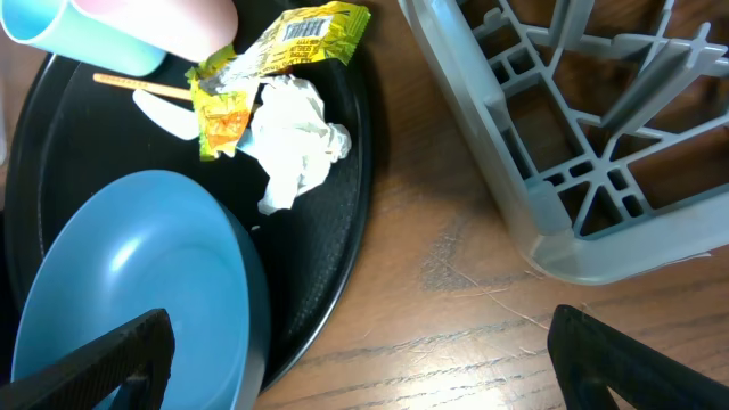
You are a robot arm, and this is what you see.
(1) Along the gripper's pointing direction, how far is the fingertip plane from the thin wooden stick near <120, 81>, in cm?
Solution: Approx. 25.6 centimeters.
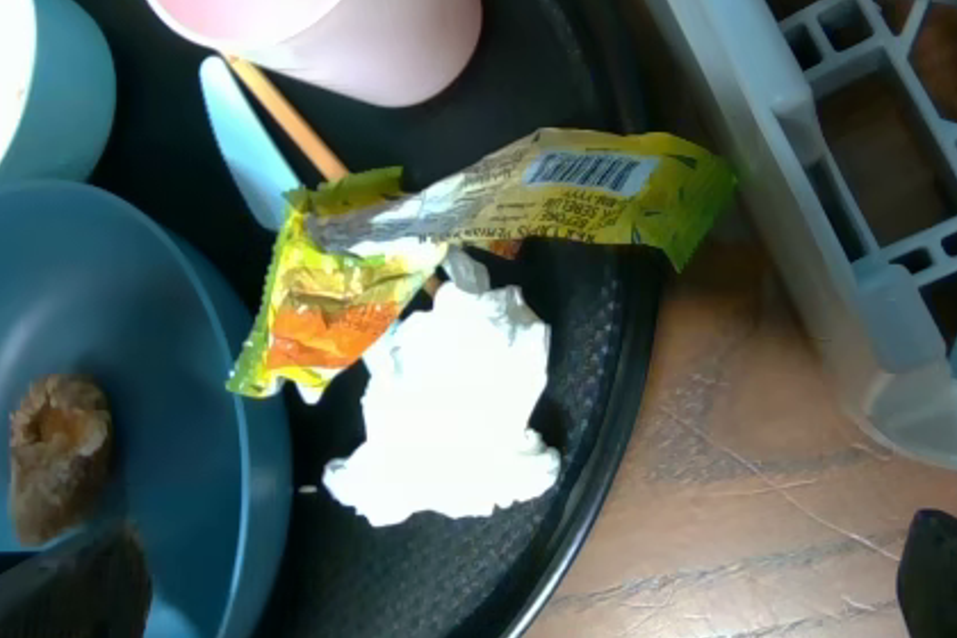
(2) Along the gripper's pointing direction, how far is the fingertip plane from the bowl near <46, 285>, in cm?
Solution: Approx. 19.2 centimeters.
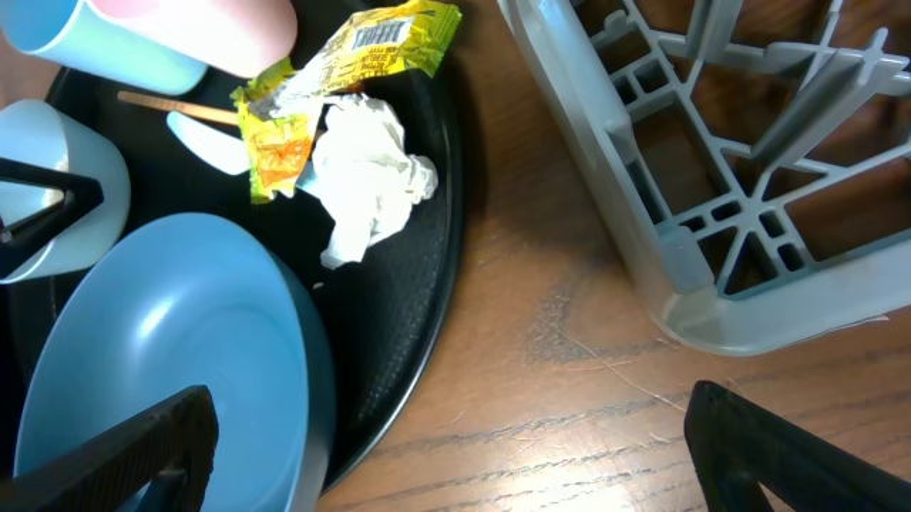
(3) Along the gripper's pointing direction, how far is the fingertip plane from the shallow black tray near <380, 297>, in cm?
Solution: Approx. 13.5 centimeters.
